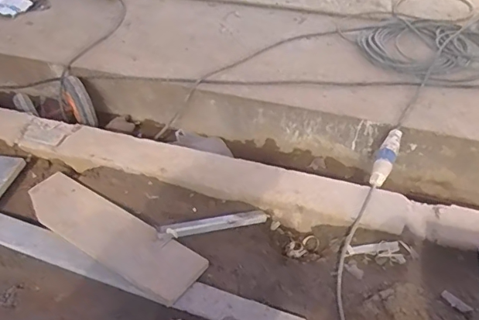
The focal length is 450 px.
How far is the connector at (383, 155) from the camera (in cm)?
124.0
